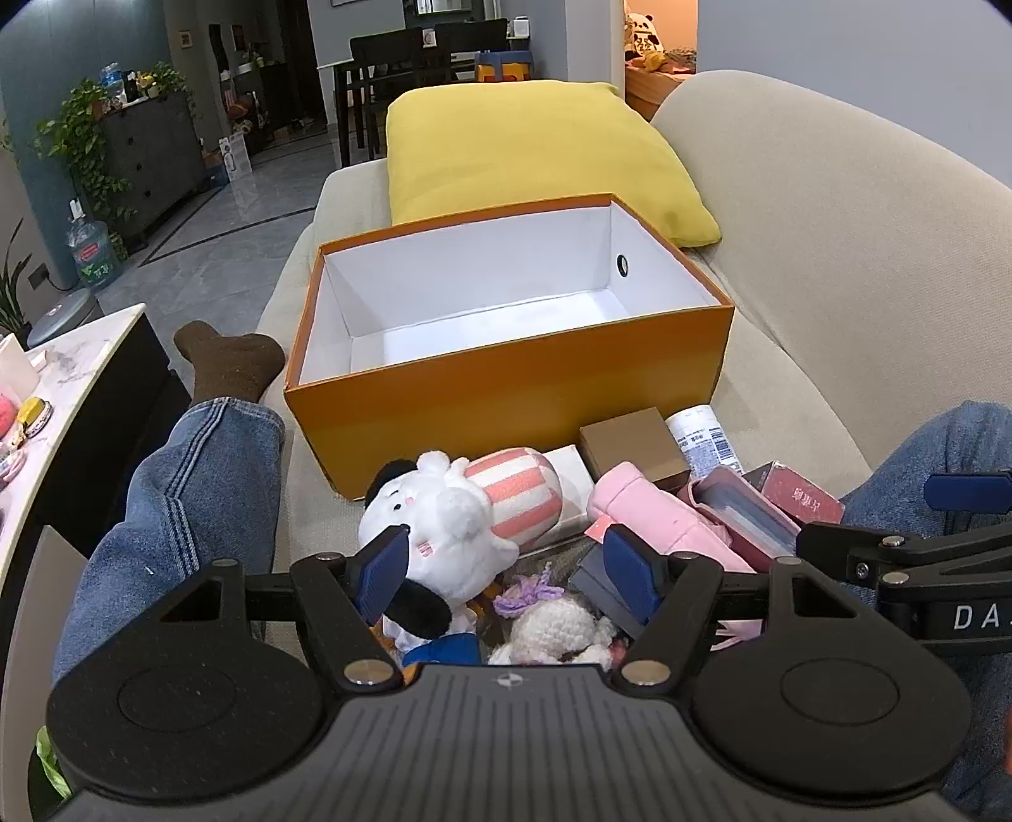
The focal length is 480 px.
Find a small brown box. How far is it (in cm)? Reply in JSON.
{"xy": [633, 446], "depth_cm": 30.4}
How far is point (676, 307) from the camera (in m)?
0.359
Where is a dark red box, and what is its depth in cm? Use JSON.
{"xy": [801, 497], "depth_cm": 21.4}
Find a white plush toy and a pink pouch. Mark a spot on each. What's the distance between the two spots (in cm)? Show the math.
White plush toy: pixel (443, 513), depth ≈ 21.9 cm
Pink pouch: pixel (658, 513), depth ≈ 21.7 cm
Offset in the image plane ≈ 10.2 cm
Depth offset = 21.9 − 21.7 = 0.2 cm
Distance = √(offset in the image plane² + depth offset²) = √(10.2² + 0.2²) = 10.2 cm
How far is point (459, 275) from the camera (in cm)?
45.0
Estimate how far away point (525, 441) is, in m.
0.326
